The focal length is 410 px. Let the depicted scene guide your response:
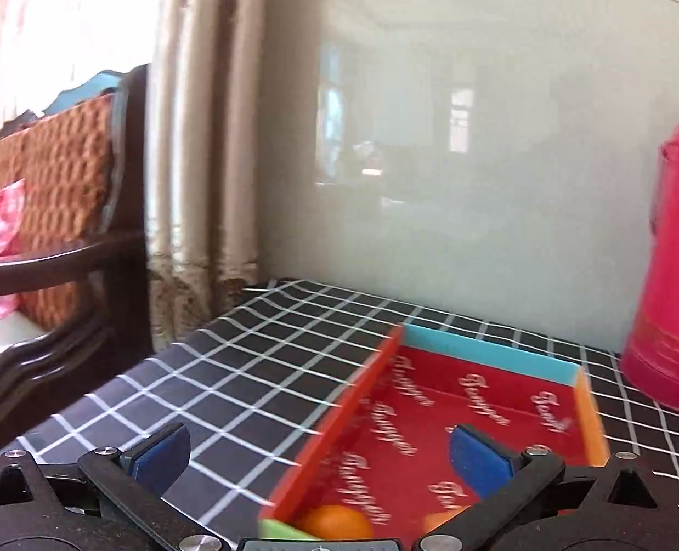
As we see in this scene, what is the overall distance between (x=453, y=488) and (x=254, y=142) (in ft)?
1.747

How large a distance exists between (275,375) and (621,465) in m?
0.320

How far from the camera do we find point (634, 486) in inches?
2.73

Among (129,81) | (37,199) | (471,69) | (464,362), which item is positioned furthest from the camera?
(37,199)

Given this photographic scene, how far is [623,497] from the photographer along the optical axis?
7.0 cm

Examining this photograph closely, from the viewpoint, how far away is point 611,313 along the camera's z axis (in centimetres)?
47.2

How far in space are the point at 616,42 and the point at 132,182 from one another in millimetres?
789

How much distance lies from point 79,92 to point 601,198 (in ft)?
3.427

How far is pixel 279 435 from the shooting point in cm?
28.1

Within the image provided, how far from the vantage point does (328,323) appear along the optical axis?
0.483 meters

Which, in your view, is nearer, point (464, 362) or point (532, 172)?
point (464, 362)

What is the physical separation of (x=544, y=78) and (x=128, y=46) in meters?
1.005

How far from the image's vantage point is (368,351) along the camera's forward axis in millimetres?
422

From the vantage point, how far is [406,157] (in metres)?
0.565

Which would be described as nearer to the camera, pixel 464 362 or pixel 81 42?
pixel 464 362

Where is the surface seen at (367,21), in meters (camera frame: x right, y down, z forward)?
(0.047, -0.392, 0.540)

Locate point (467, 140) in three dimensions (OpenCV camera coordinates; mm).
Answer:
(174, -188, 524)

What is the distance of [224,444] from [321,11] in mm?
630

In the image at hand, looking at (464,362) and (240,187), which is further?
(240,187)

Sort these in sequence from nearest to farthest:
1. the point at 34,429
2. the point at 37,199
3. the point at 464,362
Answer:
the point at 34,429
the point at 464,362
the point at 37,199

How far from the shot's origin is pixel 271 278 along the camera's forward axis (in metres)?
0.703

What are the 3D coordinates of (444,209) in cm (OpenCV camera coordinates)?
(14.6, -9.4, 55.7)

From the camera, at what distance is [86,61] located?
3.223 ft
